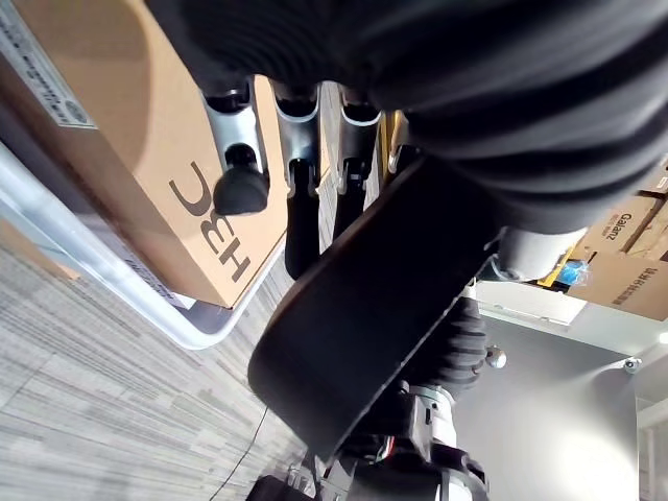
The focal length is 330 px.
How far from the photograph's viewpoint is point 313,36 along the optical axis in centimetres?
6.1

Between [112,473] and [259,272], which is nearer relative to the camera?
[259,272]

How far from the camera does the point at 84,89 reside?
0.710 ft

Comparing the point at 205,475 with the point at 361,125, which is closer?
the point at 361,125

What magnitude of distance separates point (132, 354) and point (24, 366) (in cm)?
23.7

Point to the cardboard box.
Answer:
(156, 158)

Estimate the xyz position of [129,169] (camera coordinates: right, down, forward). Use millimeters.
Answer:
(-167, -80, 258)

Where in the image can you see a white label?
(42, 72)

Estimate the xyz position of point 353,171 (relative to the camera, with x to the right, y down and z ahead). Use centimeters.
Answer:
(0.5, -4.6, 15.0)

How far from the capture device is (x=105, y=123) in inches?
9.22

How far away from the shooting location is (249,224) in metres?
0.397

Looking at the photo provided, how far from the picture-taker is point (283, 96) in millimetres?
110

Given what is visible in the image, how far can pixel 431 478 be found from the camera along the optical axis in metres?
0.179

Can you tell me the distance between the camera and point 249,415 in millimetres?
1524

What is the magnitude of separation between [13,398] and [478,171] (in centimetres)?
95.4

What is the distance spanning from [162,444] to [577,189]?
4.314 feet

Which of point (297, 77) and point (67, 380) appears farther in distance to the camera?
point (67, 380)

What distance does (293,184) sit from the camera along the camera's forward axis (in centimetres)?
13.6

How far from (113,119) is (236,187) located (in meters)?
0.197
